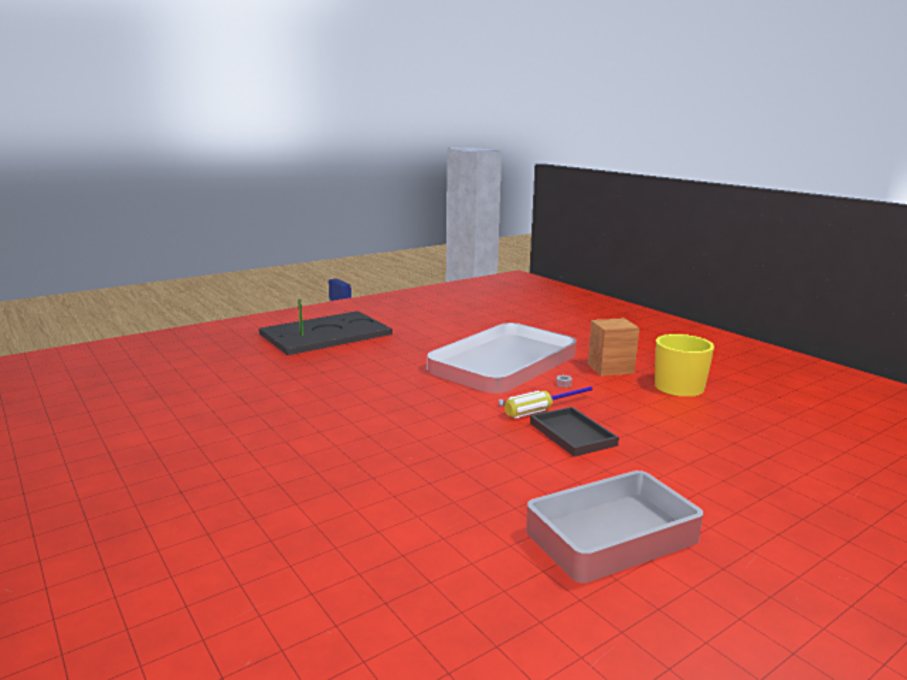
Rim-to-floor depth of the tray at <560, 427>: 0.008 m
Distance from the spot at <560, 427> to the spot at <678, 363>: 0.200 m
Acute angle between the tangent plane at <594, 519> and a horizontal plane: 0°
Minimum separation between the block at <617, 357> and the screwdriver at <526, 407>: 0.077 m
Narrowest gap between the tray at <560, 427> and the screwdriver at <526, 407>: 0.012 m
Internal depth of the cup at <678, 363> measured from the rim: 0.054 m
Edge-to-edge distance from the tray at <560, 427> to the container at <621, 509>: 0.089 m
